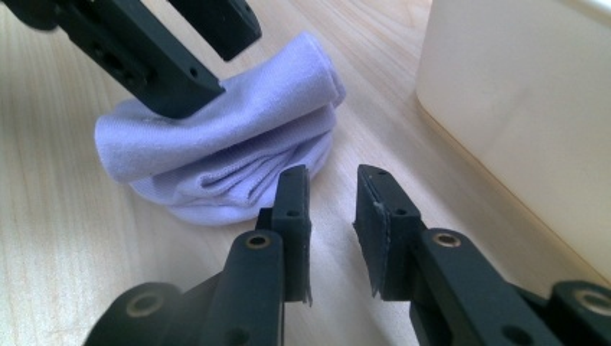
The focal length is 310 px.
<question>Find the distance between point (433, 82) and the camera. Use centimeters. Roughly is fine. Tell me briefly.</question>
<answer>From the lens, point (433, 82) is about 14cm away.</answer>
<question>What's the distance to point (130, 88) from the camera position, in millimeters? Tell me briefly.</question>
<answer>In camera coordinates, point (130, 88) has a depth of 88mm.</answer>
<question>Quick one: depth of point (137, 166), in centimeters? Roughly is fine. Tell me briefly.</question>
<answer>From the viewpoint of this photo, point (137, 166) is 9cm away.</answer>
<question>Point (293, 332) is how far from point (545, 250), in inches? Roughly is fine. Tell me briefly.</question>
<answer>Point (545, 250) and point (293, 332) sit about 4in from each other.</answer>
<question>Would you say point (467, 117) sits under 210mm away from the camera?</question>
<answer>Yes</answer>
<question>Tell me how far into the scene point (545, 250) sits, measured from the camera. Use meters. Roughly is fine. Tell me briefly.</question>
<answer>The camera sees point (545, 250) at a depth of 0.12m.</answer>
